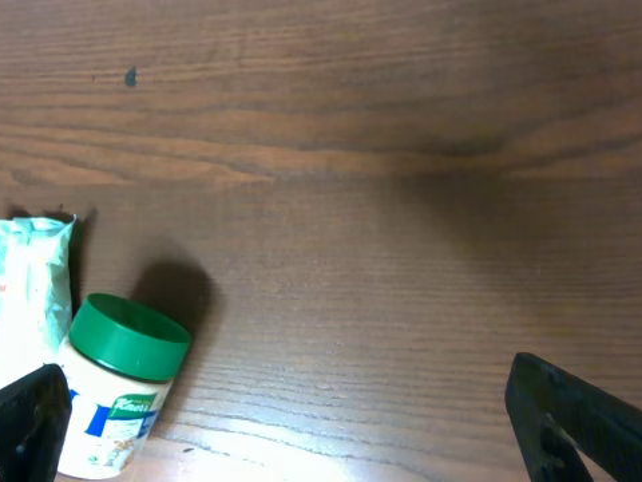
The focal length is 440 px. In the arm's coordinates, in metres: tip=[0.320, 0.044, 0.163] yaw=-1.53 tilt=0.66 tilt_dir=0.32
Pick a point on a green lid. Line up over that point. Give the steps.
Green lid: pixel (127, 336)
Going straight down, the gripper lands at: (342, 354)
Offset right in the image ≈ -0.106 m
Offset up in the image ≈ 0.010 m
Image right, in the arm's axes = (cos(yaw), sin(yaw)) = (cos(-1.53), sin(-1.53)) = (0.041, -0.999)
Image up, in the arm's axes = (-sin(yaw), cos(yaw)) = (0.999, 0.041)
Move = offset right · image right + offset up · image up = -0.106 · (0.041, -0.999) + 0.010 · (0.999, 0.041) = (0.006, 0.106) m
Target = tip + move = (0.320, 0.044) + (0.006, 0.106) = (0.326, 0.150) m
Length of the move = √(0.006² + 0.106²) = 0.106 m
Lined up to begin with (within 0.02 m)? 0.106 ≥ 0.02, so no
